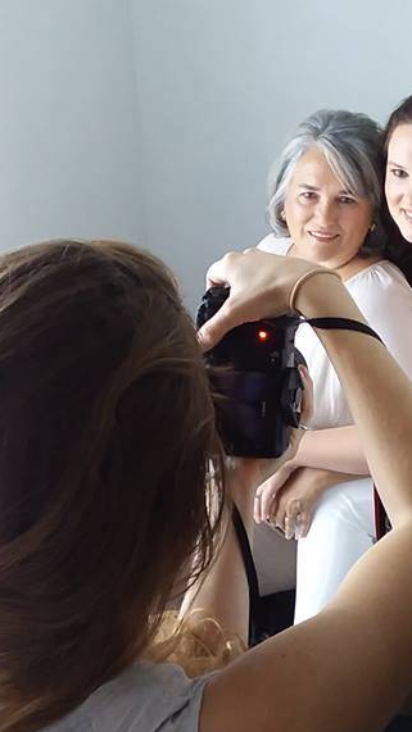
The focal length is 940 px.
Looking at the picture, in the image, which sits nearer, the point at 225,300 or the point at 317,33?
the point at 225,300

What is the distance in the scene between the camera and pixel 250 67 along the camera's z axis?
2.42 meters

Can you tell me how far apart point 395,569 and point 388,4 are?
198 centimetres

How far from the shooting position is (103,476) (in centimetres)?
50

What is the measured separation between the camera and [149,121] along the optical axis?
2.52 meters

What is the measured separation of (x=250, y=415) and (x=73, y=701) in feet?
1.16

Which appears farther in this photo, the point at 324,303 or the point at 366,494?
the point at 366,494

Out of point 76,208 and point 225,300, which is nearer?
point 225,300

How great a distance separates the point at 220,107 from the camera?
2478mm

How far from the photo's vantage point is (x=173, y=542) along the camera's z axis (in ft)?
1.78

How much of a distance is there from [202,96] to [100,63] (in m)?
0.30

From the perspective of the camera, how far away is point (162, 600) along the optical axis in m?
0.56

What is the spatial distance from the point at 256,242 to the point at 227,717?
2201 millimetres

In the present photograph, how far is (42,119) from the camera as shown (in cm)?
202

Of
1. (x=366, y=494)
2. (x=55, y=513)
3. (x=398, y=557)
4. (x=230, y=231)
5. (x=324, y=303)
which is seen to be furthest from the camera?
(x=230, y=231)

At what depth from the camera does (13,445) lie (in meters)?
0.48

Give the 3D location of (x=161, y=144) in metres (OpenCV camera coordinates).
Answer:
(-0.12, -0.58, 2.54)

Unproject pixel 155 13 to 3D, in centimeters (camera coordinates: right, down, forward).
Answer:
(-12, -87, 242)

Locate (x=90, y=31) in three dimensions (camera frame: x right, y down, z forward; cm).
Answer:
(-26, -77, 224)

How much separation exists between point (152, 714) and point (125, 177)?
6.86ft

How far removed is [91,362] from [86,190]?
6.07 ft

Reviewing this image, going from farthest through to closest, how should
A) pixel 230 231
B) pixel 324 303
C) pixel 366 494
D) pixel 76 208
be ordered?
pixel 230 231, pixel 76 208, pixel 366 494, pixel 324 303

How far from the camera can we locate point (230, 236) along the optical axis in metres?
2.64
